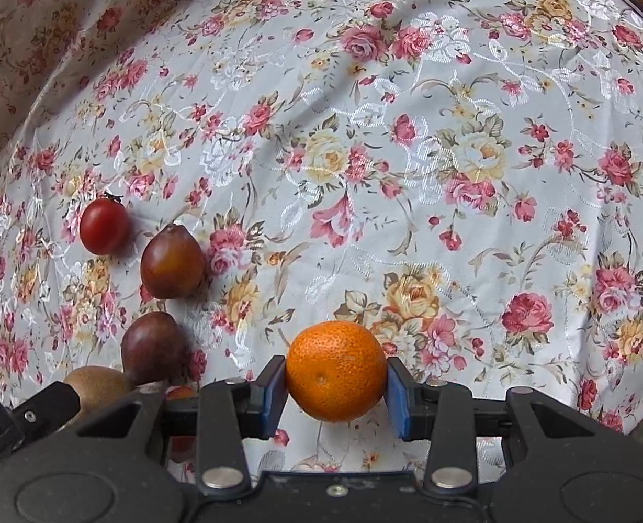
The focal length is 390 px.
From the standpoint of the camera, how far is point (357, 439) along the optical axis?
17.2 centimetres

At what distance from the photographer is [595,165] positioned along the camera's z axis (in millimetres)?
172

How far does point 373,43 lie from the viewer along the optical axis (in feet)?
0.691

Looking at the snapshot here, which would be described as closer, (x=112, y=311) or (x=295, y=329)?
(x=295, y=329)

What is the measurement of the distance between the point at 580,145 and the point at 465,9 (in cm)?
11.6

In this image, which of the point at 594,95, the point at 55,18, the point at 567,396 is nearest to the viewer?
the point at 567,396

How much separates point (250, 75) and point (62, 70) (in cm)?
18.2

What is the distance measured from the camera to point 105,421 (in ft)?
0.229

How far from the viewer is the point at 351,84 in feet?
0.691

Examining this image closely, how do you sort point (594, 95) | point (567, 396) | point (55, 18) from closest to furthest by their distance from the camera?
point (567, 396) → point (594, 95) → point (55, 18)

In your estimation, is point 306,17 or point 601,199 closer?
point 601,199

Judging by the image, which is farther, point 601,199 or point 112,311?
point 112,311

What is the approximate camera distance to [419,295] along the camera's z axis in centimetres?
18.1

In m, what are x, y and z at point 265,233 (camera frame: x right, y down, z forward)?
(-0.029, -0.015, 0.203)

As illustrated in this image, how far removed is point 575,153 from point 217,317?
8.45 inches

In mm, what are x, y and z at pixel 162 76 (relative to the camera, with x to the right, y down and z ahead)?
(-118, -136, 249)

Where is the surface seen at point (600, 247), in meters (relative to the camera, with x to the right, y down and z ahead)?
(0.143, -0.008, 0.164)

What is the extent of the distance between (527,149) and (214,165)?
0.176 metres

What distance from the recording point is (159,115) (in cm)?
24.0

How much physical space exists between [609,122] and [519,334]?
5.48 inches

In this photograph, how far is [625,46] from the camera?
6.96 inches

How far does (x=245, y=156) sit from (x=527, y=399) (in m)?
0.184

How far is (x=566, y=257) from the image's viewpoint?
16.8 centimetres
